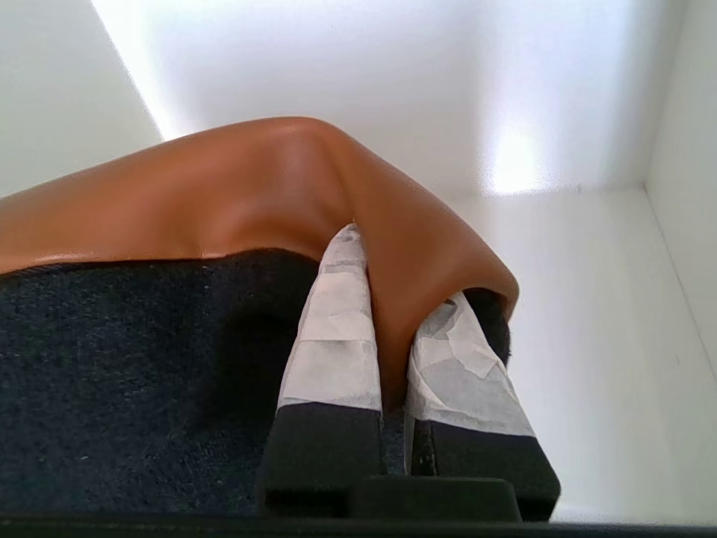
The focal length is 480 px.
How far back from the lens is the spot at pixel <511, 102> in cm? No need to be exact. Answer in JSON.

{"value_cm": 59}

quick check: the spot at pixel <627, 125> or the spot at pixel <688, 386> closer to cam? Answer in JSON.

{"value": "spot at pixel <688, 386>"}

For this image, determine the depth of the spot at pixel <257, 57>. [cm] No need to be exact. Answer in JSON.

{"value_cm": 61}

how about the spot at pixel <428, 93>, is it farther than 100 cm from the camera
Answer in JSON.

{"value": false}

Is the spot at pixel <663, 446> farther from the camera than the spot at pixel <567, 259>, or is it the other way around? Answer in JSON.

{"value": "spot at pixel <567, 259>"}

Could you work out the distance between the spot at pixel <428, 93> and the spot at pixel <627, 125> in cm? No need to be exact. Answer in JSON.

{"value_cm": 24}

